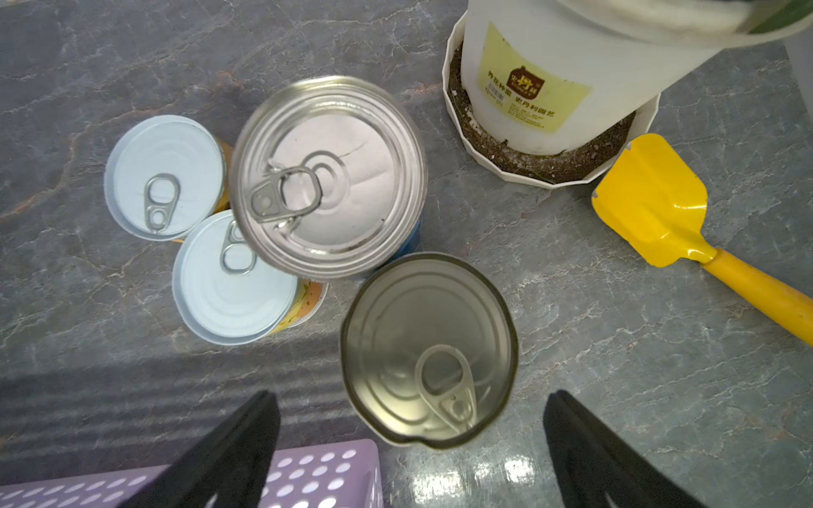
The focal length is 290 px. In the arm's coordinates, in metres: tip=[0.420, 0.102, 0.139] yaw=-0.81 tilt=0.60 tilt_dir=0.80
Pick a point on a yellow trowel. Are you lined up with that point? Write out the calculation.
Yellow trowel: pixel (651, 202)
Spot straight below the gripper: (411, 389)
Error right in the image ≈ 0.177 m
Error up in the image ≈ 0.098 m
Image right, in the arm's axes = (cos(yaw), sin(yaw)) = (cos(-0.81), sin(-0.81)) = (0.689, -0.724)
Image up, in the arm's axes = (-sin(yaw), cos(yaw)) = (0.724, 0.689)
Move = error right × image right + error up × image up = 0.177 × (0.689, -0.724) + 0.098 × (0.724, 0.689) = (0.193, -0.061) m
Goal = tip + move = (0.420, 0.102) + (0.193, -0.061) = (0.613, 0.041) m
Length of the move = √(0.193² + (-0.061)²) = 0.202 m
Lined up (within 0.02 m)? 0.202 ≥ 0.02, so no
